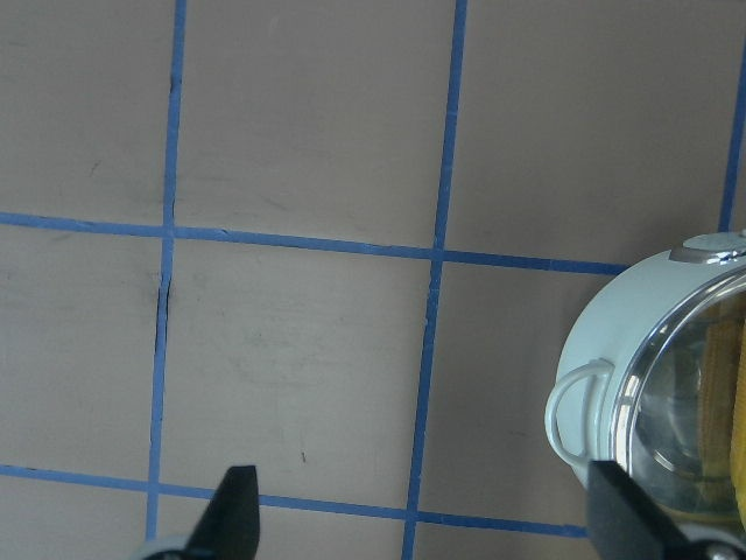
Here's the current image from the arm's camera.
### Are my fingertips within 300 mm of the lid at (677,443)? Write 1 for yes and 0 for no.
0

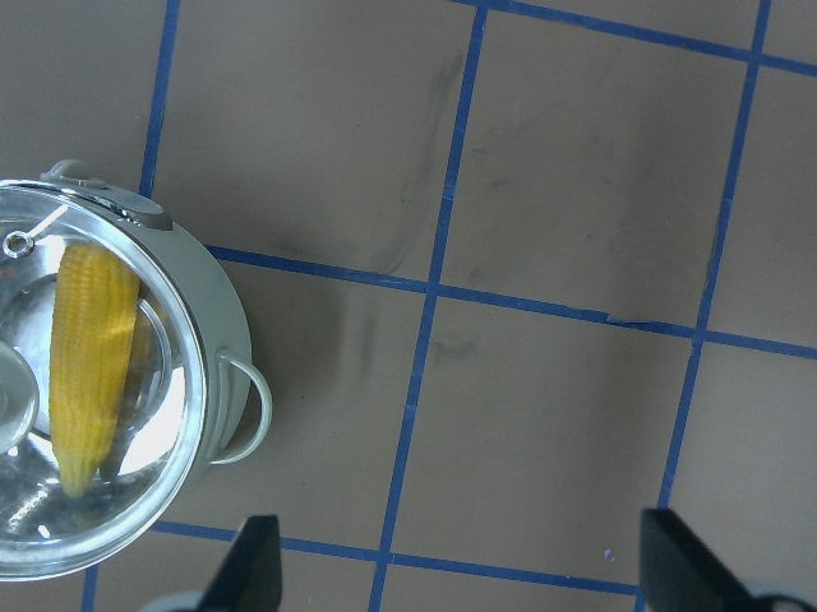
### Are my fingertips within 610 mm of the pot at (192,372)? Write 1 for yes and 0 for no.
1

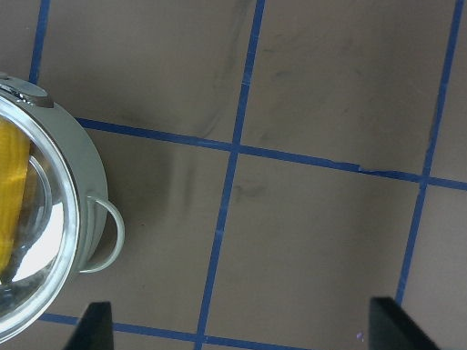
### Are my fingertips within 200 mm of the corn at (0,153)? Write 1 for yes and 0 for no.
0

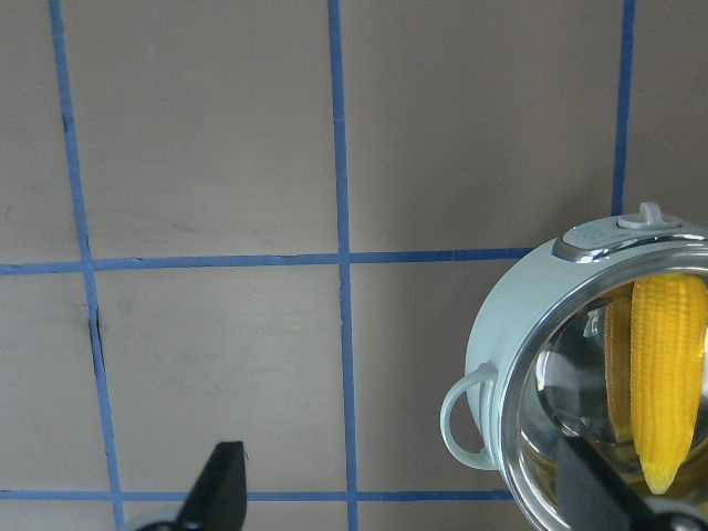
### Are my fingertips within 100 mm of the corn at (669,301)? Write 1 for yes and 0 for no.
0

